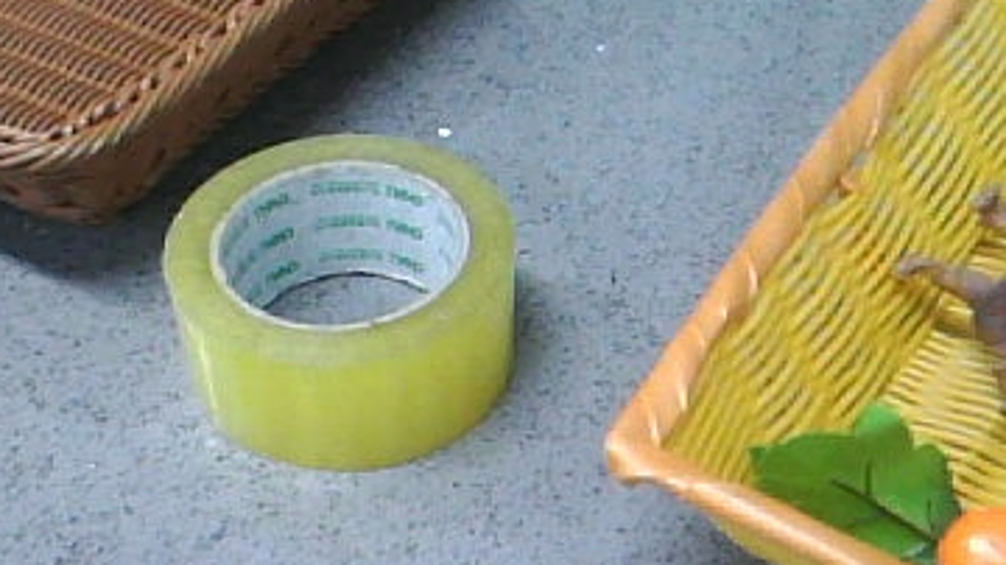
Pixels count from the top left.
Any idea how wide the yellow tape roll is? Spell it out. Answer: Four inches
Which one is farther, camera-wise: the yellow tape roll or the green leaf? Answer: The yellow tape roll
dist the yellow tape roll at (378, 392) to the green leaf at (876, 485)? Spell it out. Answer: Six inches
